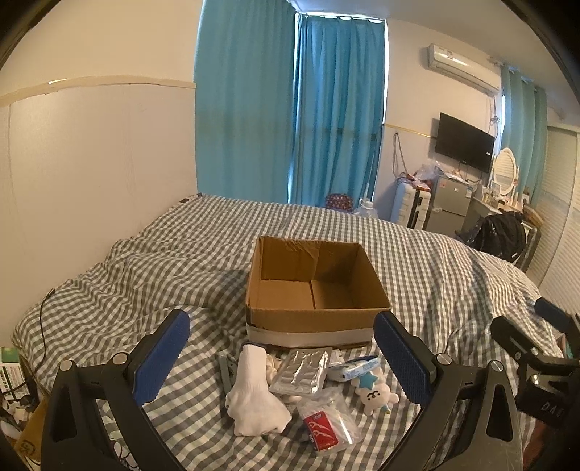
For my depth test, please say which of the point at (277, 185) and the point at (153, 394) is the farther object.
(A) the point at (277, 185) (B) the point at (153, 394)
A

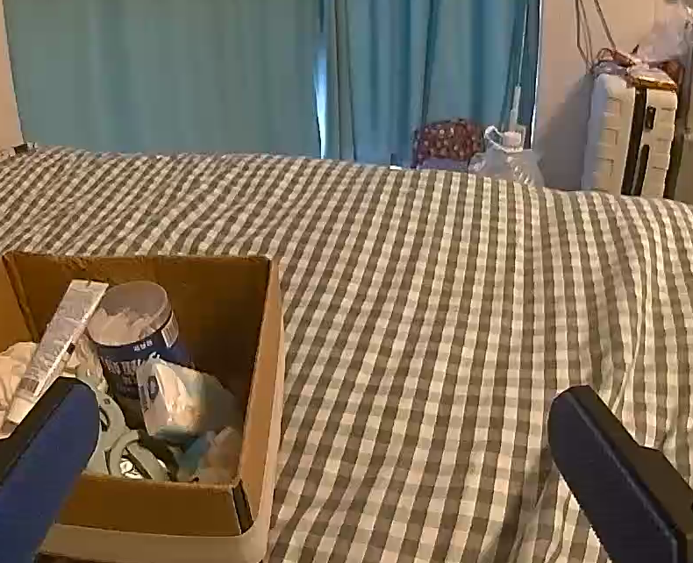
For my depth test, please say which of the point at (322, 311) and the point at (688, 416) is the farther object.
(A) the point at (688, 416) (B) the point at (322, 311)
B

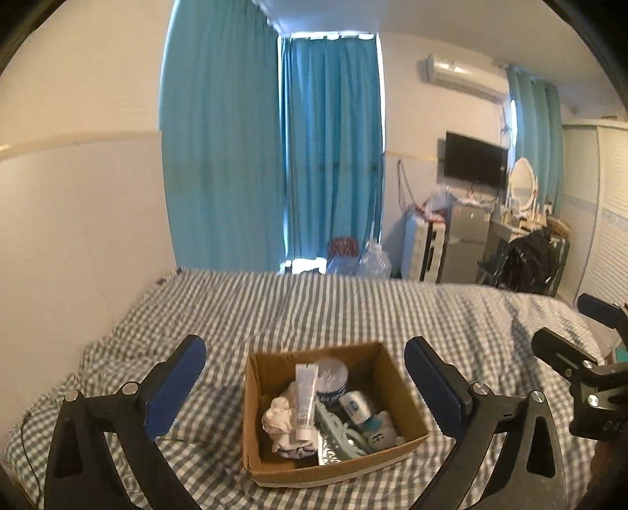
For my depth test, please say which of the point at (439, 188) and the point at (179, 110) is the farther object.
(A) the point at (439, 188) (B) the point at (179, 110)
A

